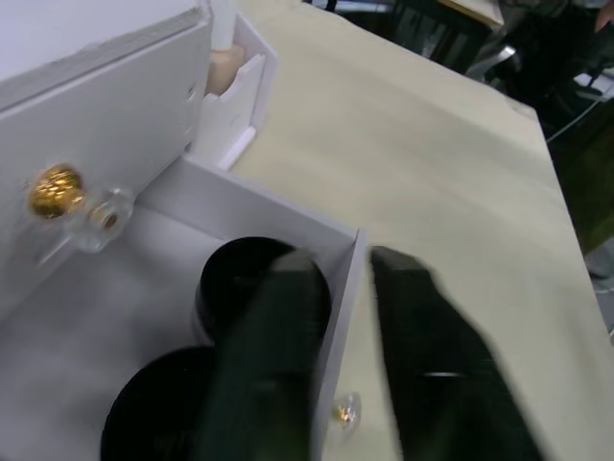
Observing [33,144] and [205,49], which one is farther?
[205,49]

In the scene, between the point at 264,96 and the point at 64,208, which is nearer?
the point at 64,208

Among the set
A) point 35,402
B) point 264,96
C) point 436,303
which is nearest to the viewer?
point 436,303

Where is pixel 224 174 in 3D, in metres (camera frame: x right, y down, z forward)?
(-0.037, -0.024, 0.168)

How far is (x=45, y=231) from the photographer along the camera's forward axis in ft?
0.317

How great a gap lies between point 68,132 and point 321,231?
0.349 feet

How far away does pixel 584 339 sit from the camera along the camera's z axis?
0.260 metres

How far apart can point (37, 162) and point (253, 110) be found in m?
0.198

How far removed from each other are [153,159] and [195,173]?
2.8 centimetres

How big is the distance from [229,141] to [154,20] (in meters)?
0.140

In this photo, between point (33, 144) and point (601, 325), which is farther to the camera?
point (601, 325)

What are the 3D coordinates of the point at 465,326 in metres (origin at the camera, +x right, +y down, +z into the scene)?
(0.030, 0.018, 0.070)

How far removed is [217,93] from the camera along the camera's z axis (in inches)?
8.78

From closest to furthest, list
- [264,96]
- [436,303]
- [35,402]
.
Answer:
[436,303] < [35,402] < [264,96]

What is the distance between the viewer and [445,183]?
355 mm

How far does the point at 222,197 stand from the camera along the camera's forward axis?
17.3 cm

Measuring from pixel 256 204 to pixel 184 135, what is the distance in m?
0.042

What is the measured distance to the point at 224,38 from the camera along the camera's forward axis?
8.01 inches

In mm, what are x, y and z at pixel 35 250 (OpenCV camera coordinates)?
(-70, 5, 95)

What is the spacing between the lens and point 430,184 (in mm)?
345

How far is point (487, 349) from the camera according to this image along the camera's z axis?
6.6cm

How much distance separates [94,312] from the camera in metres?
0.148

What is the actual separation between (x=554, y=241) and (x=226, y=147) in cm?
30.2
